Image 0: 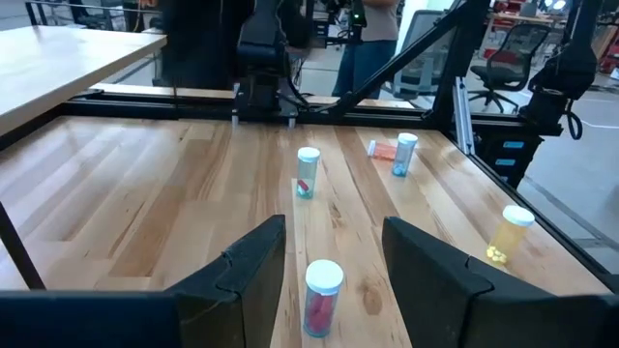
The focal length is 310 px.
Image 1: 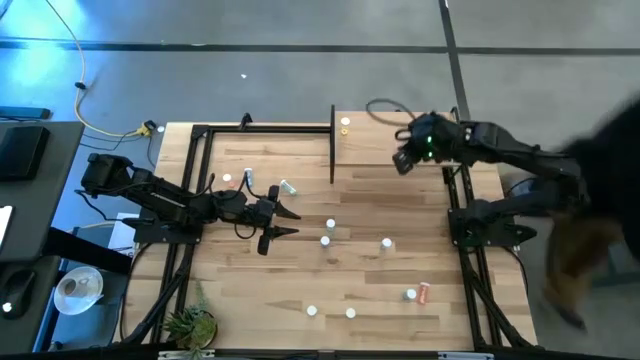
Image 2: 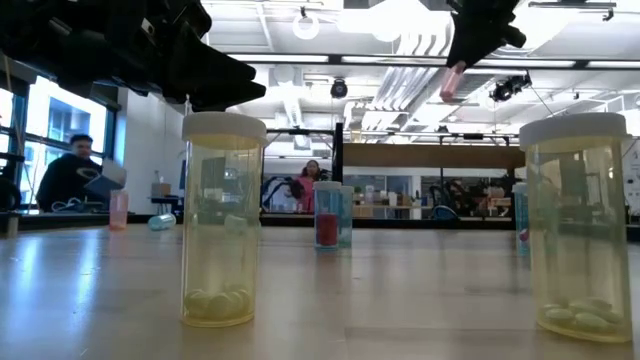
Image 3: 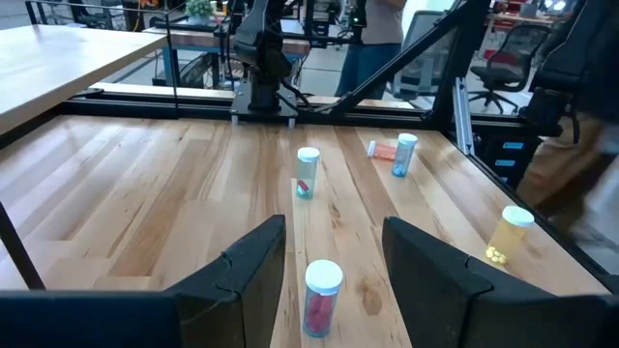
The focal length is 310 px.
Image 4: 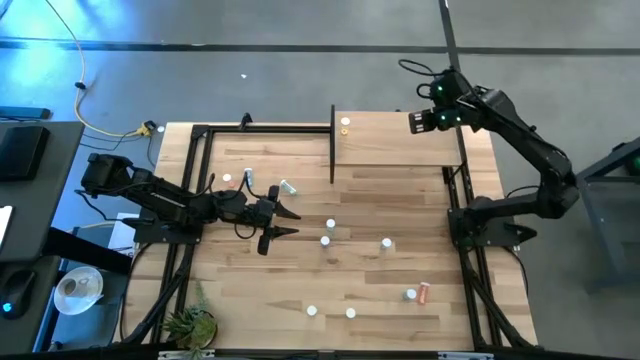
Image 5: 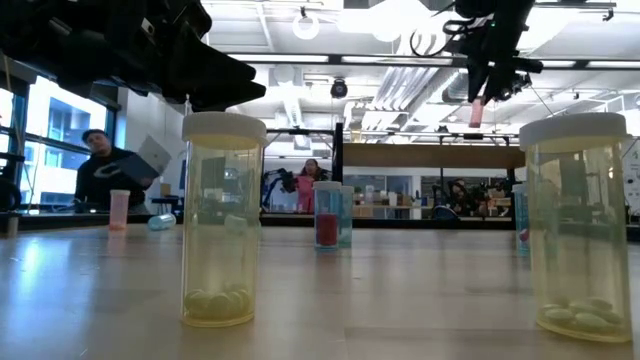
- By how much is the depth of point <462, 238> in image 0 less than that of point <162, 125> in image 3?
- 191 mm
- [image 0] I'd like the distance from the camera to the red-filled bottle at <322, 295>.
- approx. 216 mm
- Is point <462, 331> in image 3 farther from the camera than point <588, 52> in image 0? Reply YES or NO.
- NO
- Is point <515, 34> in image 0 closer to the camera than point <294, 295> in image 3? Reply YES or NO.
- NO
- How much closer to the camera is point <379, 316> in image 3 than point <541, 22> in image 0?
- 3139 mm
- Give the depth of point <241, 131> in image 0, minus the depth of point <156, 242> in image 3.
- 245 mm
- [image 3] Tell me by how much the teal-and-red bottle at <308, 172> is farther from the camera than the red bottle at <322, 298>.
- approx. 167 mm
